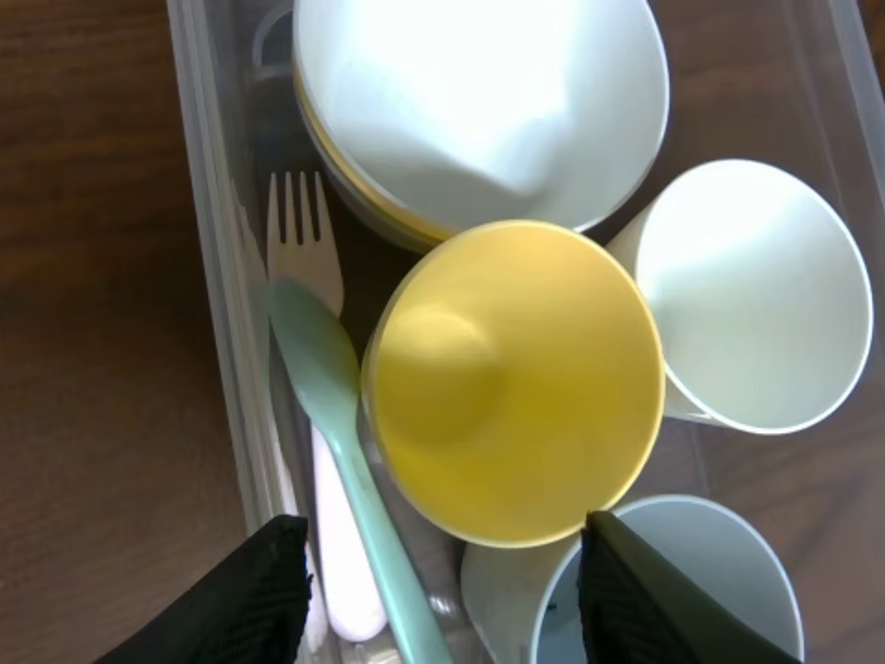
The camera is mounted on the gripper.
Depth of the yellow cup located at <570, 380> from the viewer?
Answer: 0.166 m
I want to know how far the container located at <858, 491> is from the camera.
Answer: 0.273 m
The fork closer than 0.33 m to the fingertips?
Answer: yep
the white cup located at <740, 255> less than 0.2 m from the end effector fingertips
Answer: yep
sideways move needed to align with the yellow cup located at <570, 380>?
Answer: 0.040 m to the right
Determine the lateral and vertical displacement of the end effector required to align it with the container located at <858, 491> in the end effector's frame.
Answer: 0.197 m to the right, 0.113 m down
